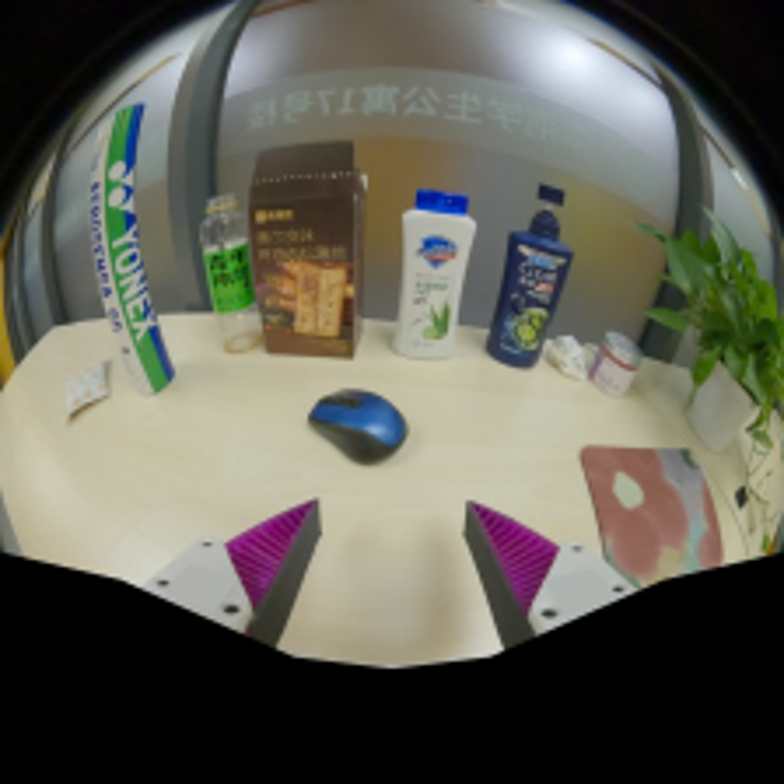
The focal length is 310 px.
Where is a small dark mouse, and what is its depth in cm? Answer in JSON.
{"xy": [362, 425], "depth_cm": 24.7}
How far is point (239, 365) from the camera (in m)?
0.358
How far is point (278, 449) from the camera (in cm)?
26.4
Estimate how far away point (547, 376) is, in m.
0.376
